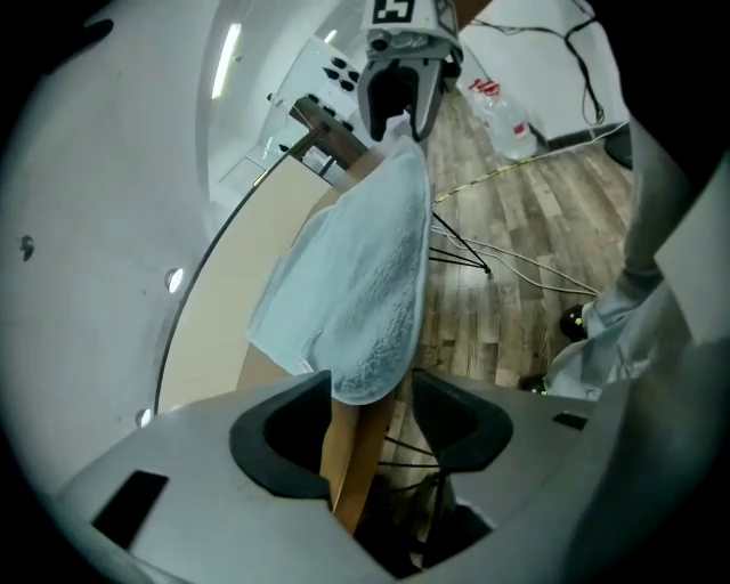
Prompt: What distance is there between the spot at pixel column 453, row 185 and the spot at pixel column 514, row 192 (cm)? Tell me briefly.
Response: Close to 53.6 cm.

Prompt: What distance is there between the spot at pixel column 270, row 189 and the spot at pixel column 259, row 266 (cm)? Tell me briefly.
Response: Close to 34.4 cm.

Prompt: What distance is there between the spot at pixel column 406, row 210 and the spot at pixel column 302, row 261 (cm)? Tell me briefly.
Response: Close to 25.7 cm.

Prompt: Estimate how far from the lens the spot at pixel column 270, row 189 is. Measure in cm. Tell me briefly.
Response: 61.3 cm from the camera.

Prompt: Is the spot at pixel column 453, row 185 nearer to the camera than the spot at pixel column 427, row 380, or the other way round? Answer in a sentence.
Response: The spot at pixel column 427, row 380 is in front.

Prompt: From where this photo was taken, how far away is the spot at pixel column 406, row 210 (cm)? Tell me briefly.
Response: 14.7 cm from the camera.

